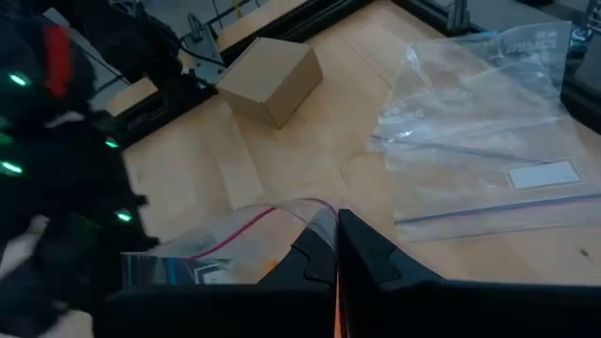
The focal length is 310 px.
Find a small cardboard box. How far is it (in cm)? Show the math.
Location: (272, 78)
Opposite edges: (242, 113), (300, 43)
Span in the image = sqrt((300 - 242)**2 + (113 - 43)**2) = 91 px
Actual span ~ 12.1 cm
Depth = focal length * actual span / span in the image = 310 * 12.1 / 91 = 41.2 cm
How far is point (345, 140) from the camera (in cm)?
36.2
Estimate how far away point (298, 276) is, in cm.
6.1
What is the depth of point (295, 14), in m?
0.52
